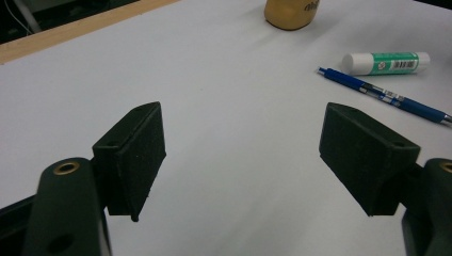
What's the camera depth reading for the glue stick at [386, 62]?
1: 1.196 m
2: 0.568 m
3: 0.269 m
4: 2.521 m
3
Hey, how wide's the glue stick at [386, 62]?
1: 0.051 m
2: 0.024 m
2
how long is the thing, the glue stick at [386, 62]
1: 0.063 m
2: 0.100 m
2
